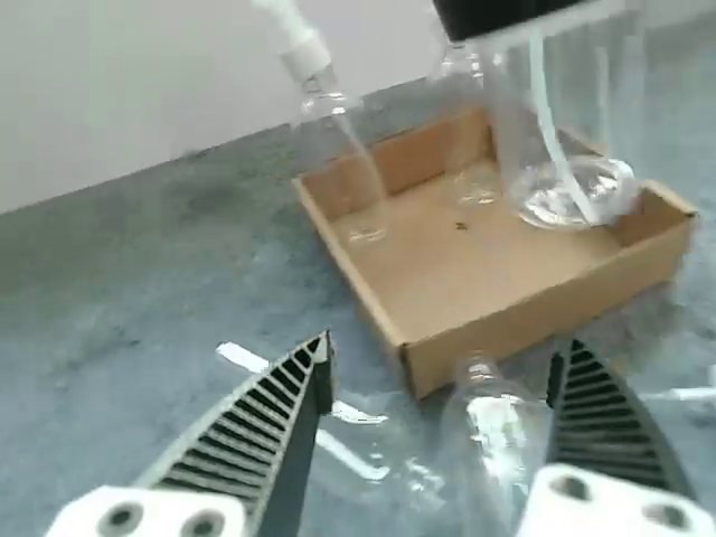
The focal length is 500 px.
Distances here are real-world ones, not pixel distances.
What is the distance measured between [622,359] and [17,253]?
411mm

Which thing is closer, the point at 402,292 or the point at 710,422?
the point at 710,422

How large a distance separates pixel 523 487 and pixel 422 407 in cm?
5.3

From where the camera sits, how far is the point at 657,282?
0.808ft

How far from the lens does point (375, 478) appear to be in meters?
0.213

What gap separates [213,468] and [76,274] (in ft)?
1.037

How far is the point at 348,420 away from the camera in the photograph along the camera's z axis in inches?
9.22

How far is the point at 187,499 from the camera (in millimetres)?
74

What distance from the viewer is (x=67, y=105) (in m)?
0.398

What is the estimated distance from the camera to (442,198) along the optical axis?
0.330 metres

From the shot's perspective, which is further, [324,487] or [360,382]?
[360,382]

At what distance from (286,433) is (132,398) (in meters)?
0.204

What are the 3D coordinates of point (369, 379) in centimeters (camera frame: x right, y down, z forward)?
(0.6, 5.4, 24.7)

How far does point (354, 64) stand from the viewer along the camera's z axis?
43.9 centimetres

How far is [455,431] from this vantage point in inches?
8.69

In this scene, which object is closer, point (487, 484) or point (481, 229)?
point (487, 484)

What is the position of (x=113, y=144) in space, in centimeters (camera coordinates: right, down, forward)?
(-20.5, -10.4, 42.6)
